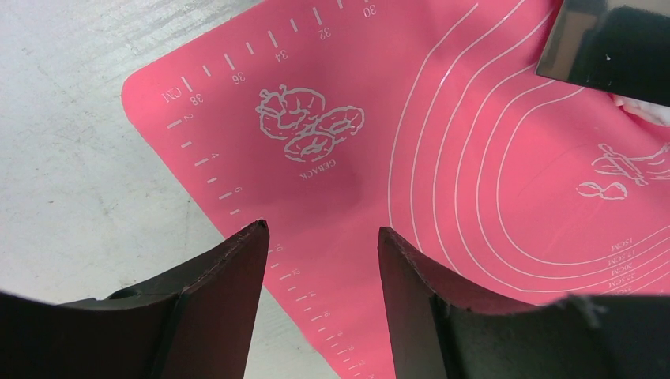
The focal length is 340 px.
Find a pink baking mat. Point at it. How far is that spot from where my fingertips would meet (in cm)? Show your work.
Where the fingertips would meet: at (321, 232), depth ~ 14.9 cm
Pink baking mat: at (473, 158), depth ~ 16.9 cm
Ahead = object depth - fingertip depth = 16.9 - 14.9 = 2.0 cm
Right of the fingertips ~ 7.5 cm
Down from the fingertips ~ -3.5 cm
Straight-line distance = sqrt(ahead**2 + right**2 + down**2) = sqrt(2.0**2 + 7.5**2 + (-3.5)**2) = 8.5 cm
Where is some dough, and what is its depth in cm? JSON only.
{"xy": [641, 111], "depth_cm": 16.1}
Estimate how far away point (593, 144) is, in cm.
17.4
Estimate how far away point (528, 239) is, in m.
0.200
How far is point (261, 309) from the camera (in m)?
0.195
